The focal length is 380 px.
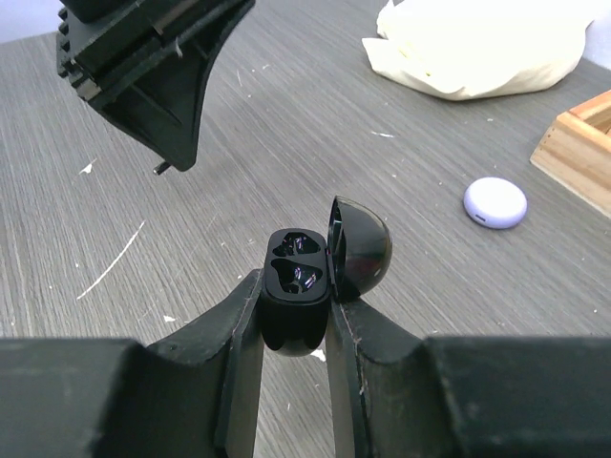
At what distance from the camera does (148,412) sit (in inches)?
1.69

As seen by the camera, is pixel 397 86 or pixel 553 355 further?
pixel 397 86

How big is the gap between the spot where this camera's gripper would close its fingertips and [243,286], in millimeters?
31

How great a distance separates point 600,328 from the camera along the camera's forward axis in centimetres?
25.6

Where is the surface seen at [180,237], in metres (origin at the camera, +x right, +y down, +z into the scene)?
(-0.097, 0.003, 0.304)

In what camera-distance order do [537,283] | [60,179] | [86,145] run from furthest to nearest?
[86,145] → [60,179] → [537,283]

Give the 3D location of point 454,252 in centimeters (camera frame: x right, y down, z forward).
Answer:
(12.2, 1.5, 29.5)

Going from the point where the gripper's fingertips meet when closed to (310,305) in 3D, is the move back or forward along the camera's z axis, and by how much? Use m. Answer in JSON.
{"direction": "back", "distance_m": 0.044}

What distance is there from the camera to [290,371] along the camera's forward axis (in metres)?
0.239

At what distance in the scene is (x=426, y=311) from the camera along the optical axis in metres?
0.265

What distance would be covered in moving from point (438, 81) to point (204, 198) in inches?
11.13

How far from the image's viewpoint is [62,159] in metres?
0.362

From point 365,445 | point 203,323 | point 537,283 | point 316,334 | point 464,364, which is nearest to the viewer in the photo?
point 464,364

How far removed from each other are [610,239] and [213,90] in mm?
416

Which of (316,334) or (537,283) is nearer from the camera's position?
(316,334)

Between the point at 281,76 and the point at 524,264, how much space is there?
1.096ft

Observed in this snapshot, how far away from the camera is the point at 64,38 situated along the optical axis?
0.179m

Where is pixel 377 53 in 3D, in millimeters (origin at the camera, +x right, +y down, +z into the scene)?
(93, -216, 448)

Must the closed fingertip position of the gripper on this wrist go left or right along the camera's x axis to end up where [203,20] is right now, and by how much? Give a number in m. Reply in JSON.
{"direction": "left", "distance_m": 0.044}

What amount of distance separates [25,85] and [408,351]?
1.794ft

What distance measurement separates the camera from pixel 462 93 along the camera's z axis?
39.9cm

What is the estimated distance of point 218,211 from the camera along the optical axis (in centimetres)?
32.1

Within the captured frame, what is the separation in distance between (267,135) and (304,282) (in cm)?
29.4

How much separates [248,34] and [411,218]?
0.372 m

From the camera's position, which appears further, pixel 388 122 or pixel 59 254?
pixel 388 122

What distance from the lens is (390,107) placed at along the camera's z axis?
0.414 meters

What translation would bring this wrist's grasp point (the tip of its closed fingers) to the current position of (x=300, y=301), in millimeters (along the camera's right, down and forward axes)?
(2, 1, -44)
